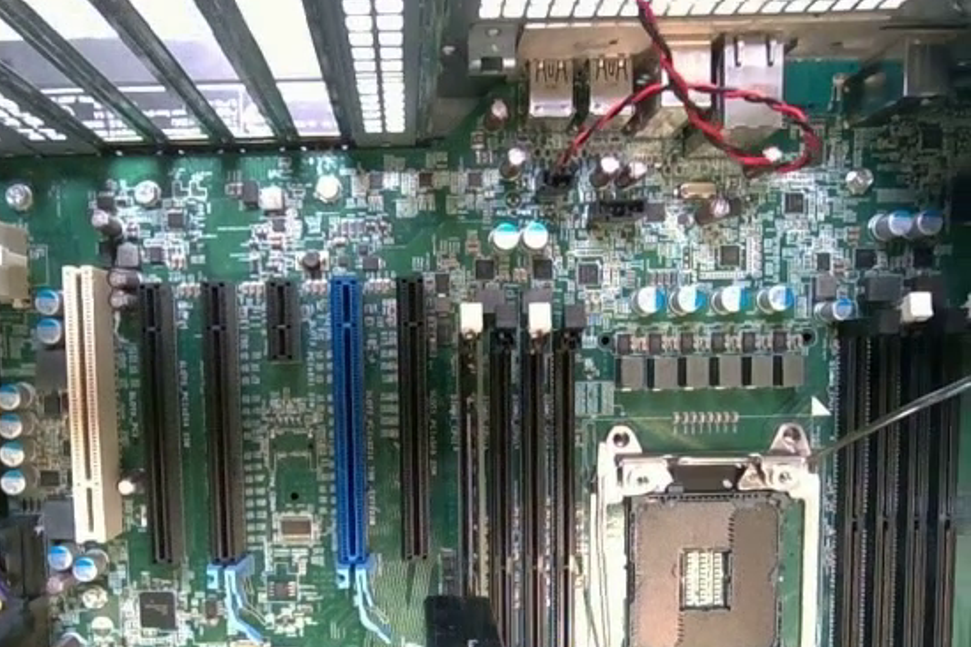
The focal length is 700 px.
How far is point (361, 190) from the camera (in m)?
0.224
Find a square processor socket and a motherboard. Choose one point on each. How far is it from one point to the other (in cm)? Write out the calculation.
Square processor socket: pixel (701, 552), depth ≈ 22.9 cm
Motherboard: pixel (324, 389), depth ≈ 22.8 cm
Offset in the image plane ≈ 13.5 cm
Depth offset = 22.9 - 22.8 = 0.1 cm
Distance = sqrt(offset in the image plane^2 + depth offset^2) = sqrt(13.5^2 + 0.1^2) = 13.5 cm
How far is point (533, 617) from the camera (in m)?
0.230
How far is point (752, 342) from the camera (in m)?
0.224
